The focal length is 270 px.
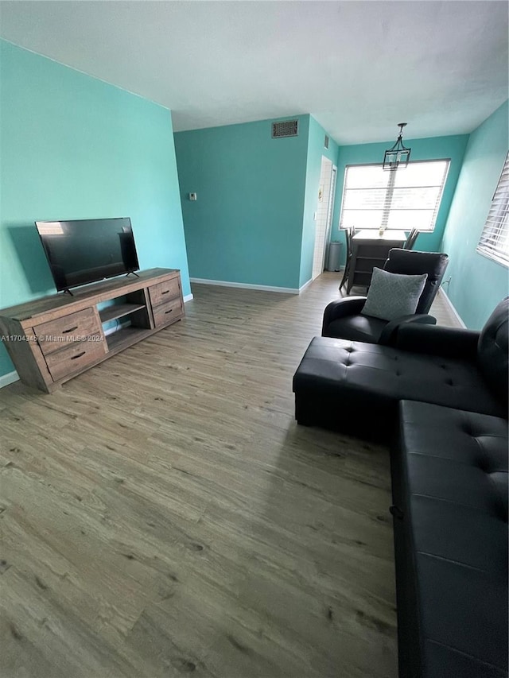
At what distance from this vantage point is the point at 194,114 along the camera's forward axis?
3.55 meters

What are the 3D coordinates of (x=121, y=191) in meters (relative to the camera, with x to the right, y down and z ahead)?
(-1.46, -1.62, 2.98)

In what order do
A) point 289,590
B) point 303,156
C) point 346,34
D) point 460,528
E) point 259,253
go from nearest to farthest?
1. point 460,528
2. point 289,590
3. point 346,34
4. point 303,156
5. point 259,253

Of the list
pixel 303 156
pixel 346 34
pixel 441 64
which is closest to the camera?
pixel 346 34

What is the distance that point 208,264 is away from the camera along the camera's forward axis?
509 cm

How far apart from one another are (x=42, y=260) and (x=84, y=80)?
1.67m

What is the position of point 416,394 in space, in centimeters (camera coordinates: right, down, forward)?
(88, 30, 147)

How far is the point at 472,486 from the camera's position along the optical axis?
37.7 inches

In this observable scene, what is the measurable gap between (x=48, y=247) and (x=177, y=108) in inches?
97.3

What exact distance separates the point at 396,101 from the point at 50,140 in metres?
3.68

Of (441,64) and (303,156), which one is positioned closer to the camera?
(441,64)

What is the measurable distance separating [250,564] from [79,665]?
0.63 m

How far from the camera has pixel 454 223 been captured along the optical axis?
15.5ft

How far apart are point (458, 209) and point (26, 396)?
6443 millimetres

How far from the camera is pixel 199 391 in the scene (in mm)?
2232

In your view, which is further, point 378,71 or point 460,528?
point 378,71

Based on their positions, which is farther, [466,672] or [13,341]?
[13,341]

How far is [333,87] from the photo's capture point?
2770 millimetres

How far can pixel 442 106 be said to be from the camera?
338cm

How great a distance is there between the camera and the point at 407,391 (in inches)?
58.5

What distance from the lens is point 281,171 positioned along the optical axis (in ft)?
13.0

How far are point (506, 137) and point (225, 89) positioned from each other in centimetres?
320

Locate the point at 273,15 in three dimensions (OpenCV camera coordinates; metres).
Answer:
(0.12, -2.05, 1.72)
